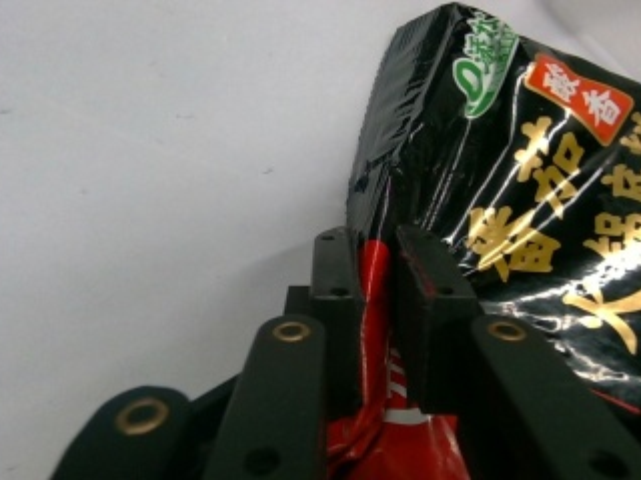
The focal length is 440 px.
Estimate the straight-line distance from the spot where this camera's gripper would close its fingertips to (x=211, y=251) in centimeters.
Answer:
4.3

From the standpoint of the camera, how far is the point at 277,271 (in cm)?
11.9

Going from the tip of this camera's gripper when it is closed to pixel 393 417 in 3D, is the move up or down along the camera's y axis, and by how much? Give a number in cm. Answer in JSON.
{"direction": "down", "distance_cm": 2.5}

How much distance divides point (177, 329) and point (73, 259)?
34mm

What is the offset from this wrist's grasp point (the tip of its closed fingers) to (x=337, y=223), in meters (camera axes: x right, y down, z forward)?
(-0.007, -0.013, 0.014)

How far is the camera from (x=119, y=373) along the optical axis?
0.340 feet

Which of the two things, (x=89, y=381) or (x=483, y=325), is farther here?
(x=89, y=381)

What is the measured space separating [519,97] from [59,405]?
129mm

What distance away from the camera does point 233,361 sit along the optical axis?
10.7cm

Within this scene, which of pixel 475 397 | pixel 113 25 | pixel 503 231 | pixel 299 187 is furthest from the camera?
pixel 113 25

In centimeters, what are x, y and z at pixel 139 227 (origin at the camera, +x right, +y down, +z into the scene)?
(-5.0, -0.4, 12.0)

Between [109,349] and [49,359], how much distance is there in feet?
0.044

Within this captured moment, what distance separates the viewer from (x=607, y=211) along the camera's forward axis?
10.0 centimetres

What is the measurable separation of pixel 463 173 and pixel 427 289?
0.127ft

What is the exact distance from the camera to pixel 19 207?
0.391 feet

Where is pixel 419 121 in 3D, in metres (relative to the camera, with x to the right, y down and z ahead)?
(0.023, -0.027, 0.099)

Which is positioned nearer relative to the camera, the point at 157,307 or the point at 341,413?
the point at 341,413

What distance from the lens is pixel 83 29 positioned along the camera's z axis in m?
0.149

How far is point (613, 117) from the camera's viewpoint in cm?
10.4

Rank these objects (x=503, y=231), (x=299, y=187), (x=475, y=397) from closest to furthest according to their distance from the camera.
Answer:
(x=475, y=397)
(x=503, y=231)
(x=299, y=187)

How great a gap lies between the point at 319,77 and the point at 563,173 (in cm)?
8.7

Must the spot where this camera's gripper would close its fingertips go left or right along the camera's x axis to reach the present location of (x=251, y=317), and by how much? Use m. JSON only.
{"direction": "left", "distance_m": 0.030}

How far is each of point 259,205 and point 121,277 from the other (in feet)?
0.136

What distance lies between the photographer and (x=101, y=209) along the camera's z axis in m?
0.121

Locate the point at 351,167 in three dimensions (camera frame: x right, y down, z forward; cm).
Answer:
(1.0, -2.3, 13.6)

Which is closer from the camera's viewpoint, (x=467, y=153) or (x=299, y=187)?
(x=467, y=153)

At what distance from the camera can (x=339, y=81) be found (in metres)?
0.151
